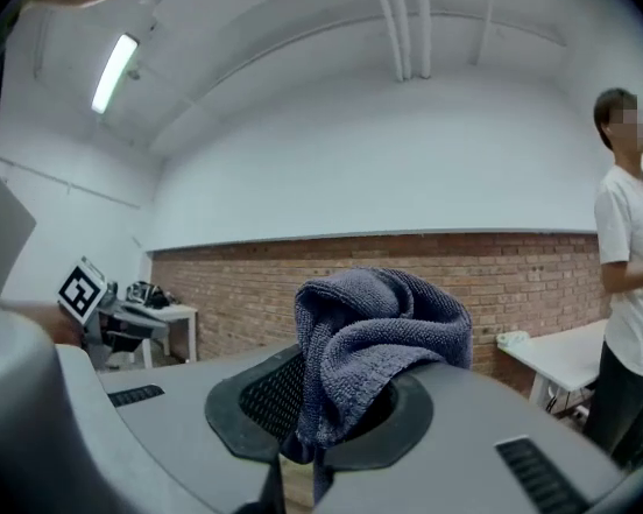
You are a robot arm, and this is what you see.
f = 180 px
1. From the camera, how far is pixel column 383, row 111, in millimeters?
approx. 1015 mm
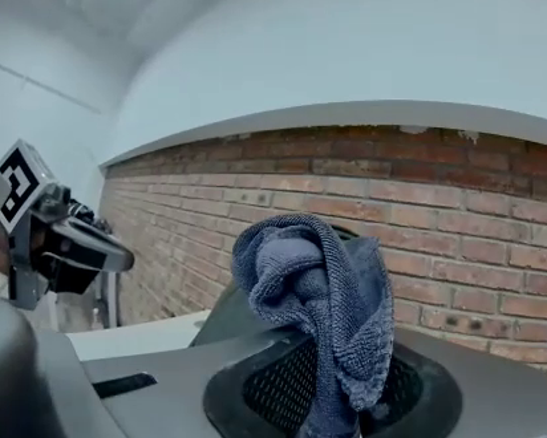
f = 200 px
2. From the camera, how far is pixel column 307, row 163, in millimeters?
approx. 596 mm
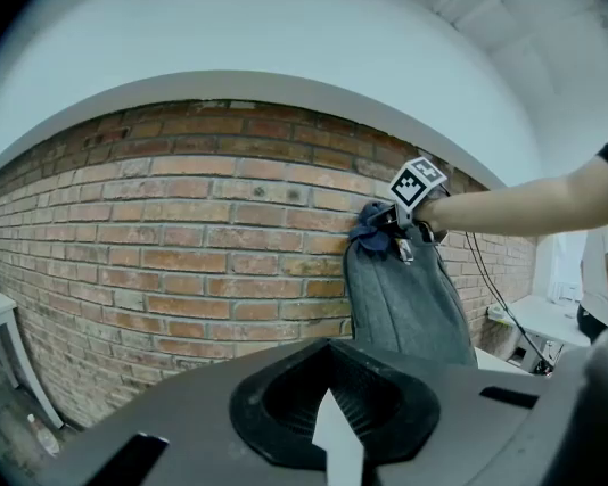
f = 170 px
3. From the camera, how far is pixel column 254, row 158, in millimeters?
approx. 403 mm
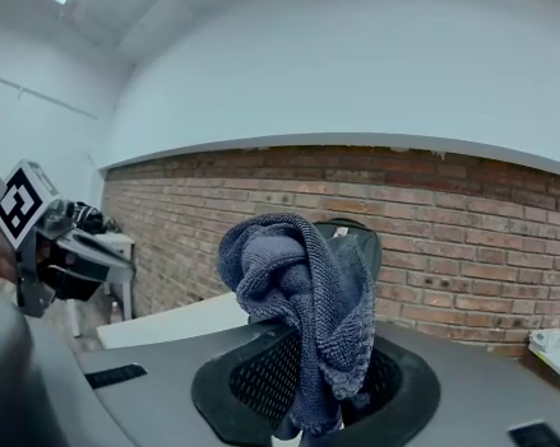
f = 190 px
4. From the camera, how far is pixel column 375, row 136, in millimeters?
approx. 545 mm
